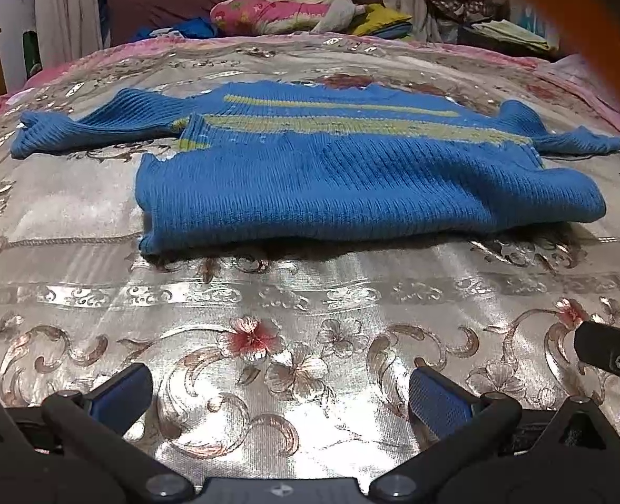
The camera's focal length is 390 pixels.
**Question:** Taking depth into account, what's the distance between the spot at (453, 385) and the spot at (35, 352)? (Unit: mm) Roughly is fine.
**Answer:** 188 mm

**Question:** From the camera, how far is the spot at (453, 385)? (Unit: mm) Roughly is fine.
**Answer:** 118 mm

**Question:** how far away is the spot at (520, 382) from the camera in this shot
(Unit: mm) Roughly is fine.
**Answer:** 158 mm

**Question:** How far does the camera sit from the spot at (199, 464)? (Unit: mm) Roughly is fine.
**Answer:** 127 mm

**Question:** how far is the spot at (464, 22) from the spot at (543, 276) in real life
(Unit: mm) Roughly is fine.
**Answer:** 2060 mm

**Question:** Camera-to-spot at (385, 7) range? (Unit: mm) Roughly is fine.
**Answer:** 1904 mm

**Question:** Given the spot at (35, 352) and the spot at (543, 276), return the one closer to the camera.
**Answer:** the spot at (35, 352)

